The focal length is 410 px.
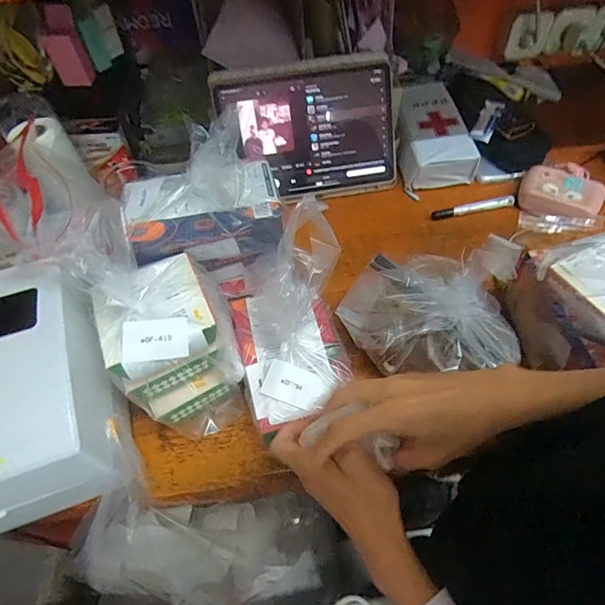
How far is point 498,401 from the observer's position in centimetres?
29.7

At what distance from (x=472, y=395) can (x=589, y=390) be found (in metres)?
0.08

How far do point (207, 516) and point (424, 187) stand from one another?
0.60m

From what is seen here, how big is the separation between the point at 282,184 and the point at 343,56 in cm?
21.6

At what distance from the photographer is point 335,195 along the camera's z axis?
2.316 feet

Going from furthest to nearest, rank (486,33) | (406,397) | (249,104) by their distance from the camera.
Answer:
(486,33), (249,104), (406,397)

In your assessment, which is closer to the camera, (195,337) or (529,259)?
(195,337)

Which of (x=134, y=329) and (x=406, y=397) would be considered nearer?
(x=406, y=397)

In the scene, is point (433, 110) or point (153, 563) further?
point (433, 110)

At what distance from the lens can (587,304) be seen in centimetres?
38.5

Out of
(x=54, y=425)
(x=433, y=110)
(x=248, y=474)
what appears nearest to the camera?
(x=54, y=425)

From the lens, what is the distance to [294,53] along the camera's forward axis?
0.72 meters

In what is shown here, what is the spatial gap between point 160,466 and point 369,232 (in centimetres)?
43.5

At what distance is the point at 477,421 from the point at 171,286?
0.31m

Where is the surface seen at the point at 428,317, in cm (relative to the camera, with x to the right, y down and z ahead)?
(12.6, 1.5, 41.2)

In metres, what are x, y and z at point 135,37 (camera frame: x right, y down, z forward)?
(-0.309, -0.491, 0.762)

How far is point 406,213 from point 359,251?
12.0 centimetres

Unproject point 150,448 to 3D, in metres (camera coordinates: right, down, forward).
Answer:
(-0.176, 0.170, 0.477)

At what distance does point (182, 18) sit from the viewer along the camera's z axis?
2.470 feet

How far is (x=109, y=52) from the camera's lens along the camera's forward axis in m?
0.68

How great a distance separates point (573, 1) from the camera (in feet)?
2.58

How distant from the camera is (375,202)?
2.222ft

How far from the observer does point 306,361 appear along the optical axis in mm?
455
